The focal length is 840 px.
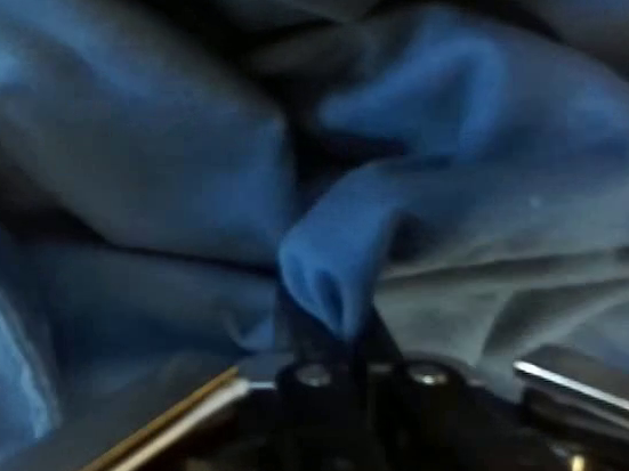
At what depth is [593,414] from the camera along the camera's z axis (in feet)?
0.412

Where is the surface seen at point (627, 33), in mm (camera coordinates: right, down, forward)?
(61, -40, 179)

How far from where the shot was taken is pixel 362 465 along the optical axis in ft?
0.324

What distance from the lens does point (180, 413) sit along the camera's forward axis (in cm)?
11.5

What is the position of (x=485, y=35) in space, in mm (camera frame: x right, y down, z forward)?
(31, -37, 162)

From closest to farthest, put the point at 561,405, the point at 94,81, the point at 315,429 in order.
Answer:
the point at 315,429 → the point at 561,405 → the point at 94,81

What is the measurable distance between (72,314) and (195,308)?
2.7cm

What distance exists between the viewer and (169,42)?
15.2 centimetres

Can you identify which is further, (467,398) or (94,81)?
(94,81)

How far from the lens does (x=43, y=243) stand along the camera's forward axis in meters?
0.176

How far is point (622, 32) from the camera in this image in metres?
0.179

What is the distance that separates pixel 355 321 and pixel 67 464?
0.063m

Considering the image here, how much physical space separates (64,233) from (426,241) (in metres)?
0.076

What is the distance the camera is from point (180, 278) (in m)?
0.177

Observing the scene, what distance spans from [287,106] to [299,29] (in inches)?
0.60

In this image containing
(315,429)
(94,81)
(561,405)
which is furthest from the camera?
(94,81)

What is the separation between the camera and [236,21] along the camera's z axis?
0.540 feet

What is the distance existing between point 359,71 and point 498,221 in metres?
0.039

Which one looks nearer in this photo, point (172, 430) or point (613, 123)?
point (172, 430)

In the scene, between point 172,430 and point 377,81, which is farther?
point 377,81

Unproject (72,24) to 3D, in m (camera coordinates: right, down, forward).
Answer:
(-0.043, -0.037, 0.144)

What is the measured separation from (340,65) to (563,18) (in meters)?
0.045

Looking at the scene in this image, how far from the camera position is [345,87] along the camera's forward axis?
0.169 meters
